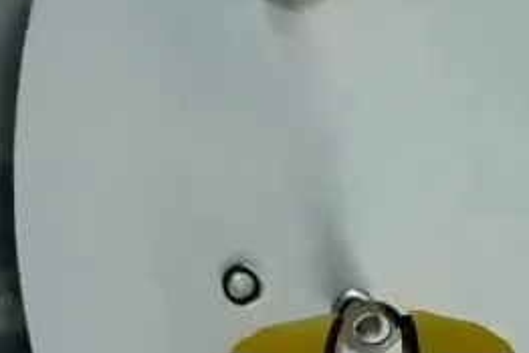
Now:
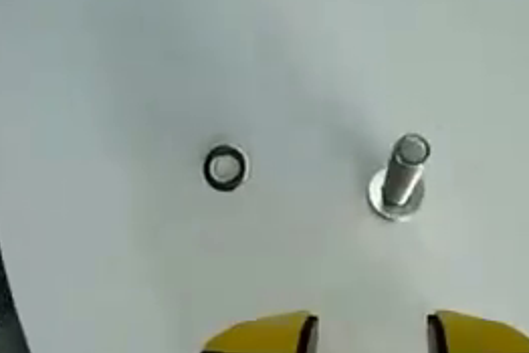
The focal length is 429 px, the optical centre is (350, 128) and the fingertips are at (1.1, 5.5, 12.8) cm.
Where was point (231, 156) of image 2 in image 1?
[248, 275]
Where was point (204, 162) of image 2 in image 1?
[223, 276]
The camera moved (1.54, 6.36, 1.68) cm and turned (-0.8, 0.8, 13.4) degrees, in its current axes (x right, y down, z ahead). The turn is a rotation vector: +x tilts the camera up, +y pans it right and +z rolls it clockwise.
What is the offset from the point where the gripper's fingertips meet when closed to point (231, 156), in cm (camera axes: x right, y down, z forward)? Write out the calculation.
In image 1: (248, 275)
Lens distortion: too large to triangulate
Depth by eye ≈ 16.9 cm
Right of the camera = (x - centre x) * depth / focal length = (231 - 350) * 16.9 / 429 = -4.7 cm
Down from the camera = (y - centre y) * depth / focal length = (156 - 128) * 16.9 / 429 = 1.1 cm
From the fingertips = (right, down, depth) - fingertips = (-4.7, 1.1, 16.9) - (1.1, 5.5, 12.8) = (-5.8, -4.4, 4.1) cm
Would the fingertips close on that exact spot? no
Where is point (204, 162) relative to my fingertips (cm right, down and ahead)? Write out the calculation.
In image 1: (223, 276)
Lens distortion: too large to triangulate
Depth by eye ≈ 16.8 cm
Right of the camera ≈ -6.0 cm
Down from the camera ≈ 1.4 cm
From the fingertips = (right, down, depth) - fingertips = (-6.0, 1.4, 16.8) - (1.1, 5.5, 12.8) = (-7.1, -4.1, 4.0) cm
Would the fingertips close on that exact spot? no
